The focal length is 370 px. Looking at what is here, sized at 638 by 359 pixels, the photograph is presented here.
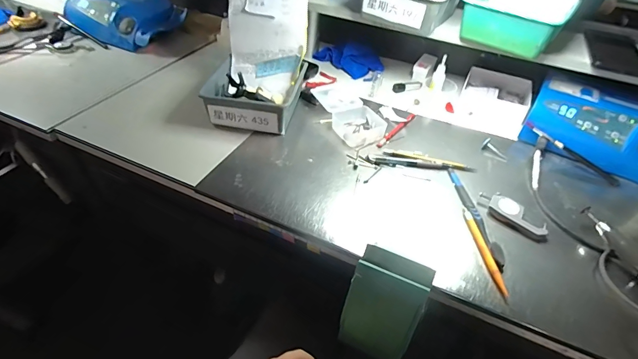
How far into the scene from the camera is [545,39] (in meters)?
0.577

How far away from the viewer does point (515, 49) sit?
60.5cm

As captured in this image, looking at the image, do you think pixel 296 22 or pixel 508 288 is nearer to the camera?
pixel 508 288

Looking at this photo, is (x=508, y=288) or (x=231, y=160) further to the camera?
(x=231, y=160)

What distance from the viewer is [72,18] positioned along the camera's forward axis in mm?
861

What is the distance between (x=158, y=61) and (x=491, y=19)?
2.214ft

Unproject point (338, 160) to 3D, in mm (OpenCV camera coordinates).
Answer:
(31, -31, 595)

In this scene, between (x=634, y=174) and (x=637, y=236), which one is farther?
(x=634, y=174)

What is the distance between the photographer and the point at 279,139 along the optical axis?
0.637m

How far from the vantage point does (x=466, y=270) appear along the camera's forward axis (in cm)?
45.2

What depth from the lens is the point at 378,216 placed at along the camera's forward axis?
20.30 inches

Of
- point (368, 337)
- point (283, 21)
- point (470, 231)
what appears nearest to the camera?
point (368, 337)

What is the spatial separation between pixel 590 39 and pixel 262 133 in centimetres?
63.9

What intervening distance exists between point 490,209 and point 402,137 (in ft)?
0.650

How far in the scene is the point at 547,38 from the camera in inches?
22.78

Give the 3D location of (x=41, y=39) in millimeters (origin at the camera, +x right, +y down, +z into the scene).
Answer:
(-625, -315, 827)

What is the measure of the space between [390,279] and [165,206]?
2.765 feet

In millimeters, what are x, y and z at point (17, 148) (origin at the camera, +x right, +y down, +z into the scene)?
(-558, -58, 681)

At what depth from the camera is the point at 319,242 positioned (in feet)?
1.600

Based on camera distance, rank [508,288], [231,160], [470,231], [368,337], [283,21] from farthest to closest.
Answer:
[283,21], [231,160], [470,231], [508,288], [368,337]

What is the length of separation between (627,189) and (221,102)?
2.191 feet

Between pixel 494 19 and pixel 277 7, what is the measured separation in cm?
36.9

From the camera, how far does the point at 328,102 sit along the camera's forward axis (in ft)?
2.219
